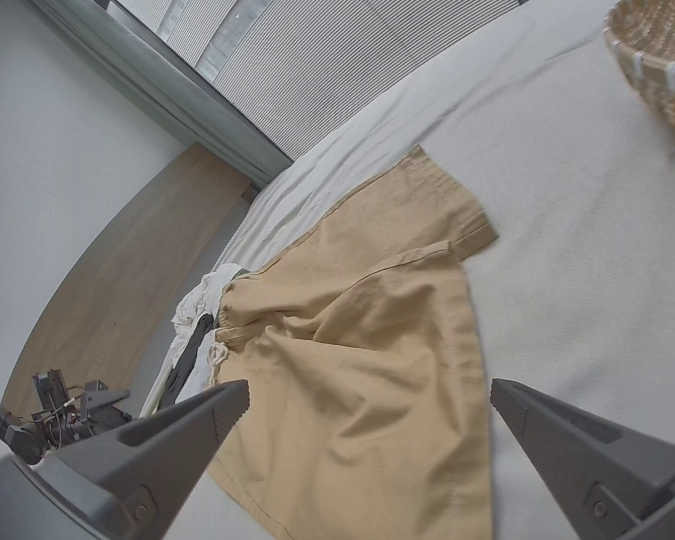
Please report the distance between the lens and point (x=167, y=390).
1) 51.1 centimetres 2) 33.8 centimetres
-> 1)
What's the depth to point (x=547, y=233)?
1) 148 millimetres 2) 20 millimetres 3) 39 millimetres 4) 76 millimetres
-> 1)
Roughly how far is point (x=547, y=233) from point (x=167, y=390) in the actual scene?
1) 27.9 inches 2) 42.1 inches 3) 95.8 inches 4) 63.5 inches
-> 1)
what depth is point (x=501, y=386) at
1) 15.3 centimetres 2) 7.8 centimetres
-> 2)
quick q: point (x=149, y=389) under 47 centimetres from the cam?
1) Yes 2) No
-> 2)
